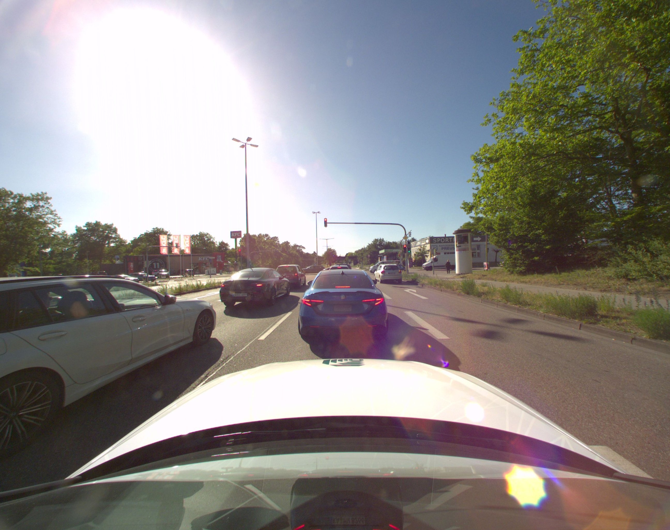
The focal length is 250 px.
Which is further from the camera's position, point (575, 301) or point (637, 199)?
point (637, 199)

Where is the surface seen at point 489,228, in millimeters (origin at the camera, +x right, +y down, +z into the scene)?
(10332, -2401, 17247)

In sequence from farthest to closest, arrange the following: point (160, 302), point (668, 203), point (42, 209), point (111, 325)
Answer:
point (42, 209) → point (668, 203) → point (160, 302) → point (111, 325)

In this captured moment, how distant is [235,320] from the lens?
6944 mm

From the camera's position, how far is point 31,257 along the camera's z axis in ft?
70.3

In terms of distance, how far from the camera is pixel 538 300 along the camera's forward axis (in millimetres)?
7858

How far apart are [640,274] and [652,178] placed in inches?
169

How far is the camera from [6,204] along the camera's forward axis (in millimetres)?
19028

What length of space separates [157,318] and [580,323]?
8501 millimetres

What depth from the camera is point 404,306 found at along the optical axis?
8894 mm

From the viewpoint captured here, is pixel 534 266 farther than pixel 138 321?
Yes

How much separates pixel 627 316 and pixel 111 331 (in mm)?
8313

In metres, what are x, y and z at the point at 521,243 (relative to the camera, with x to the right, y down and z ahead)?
(10.67, -1.13, 14.73)

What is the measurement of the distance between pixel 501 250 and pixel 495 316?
1217 cm

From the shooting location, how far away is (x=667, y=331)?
4443 mm

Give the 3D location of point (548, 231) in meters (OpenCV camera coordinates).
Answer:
(10.76, -1.61, 12.92)

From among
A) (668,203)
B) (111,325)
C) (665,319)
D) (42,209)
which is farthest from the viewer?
(42,209)

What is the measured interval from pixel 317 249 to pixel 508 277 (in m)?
49.2

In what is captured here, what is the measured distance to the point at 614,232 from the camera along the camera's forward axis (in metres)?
10.5

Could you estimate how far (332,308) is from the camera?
4813 millimetres

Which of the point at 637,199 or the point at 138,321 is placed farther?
the point at 637,199

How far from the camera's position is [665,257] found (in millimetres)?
8514

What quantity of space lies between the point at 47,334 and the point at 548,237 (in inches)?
686
